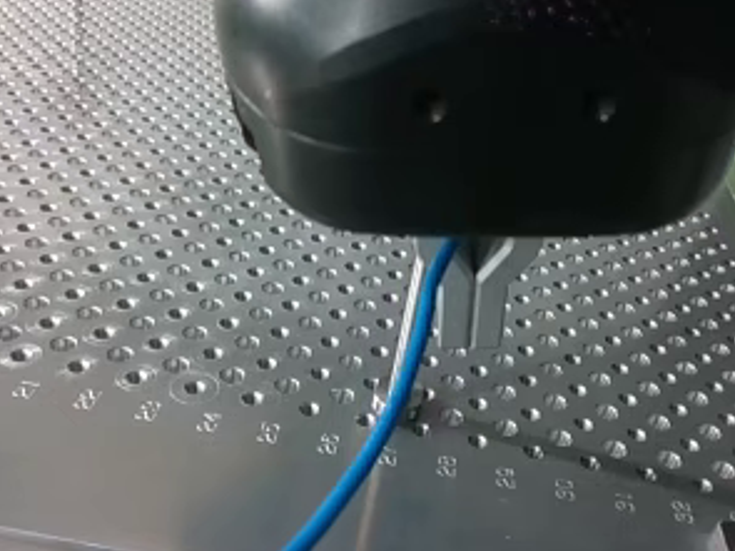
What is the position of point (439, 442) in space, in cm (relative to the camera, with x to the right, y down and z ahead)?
(2.5, 5.8, 25.8)

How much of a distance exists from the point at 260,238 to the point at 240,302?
56mm

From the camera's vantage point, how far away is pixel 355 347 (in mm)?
297

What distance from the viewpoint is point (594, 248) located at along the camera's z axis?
1.313 ft

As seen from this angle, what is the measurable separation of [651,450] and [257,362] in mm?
148

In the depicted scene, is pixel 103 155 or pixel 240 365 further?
pixel 103 155

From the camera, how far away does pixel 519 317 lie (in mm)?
331

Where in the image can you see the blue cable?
[377, 427]

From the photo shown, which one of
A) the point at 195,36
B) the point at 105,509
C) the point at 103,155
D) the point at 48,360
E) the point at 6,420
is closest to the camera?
the point at 105,509

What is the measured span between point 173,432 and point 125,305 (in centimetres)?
7.8

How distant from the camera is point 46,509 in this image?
0.21m

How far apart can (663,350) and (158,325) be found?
213mm

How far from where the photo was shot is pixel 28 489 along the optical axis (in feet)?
0.72

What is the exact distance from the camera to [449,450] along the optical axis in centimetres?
25.6

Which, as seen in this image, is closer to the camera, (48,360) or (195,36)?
(48,360)

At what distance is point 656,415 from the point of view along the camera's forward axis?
0.29 m

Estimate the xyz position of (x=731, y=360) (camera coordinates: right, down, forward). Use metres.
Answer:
(0.161, 0.038, 0.327)

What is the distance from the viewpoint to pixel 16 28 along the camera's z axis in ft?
1.85
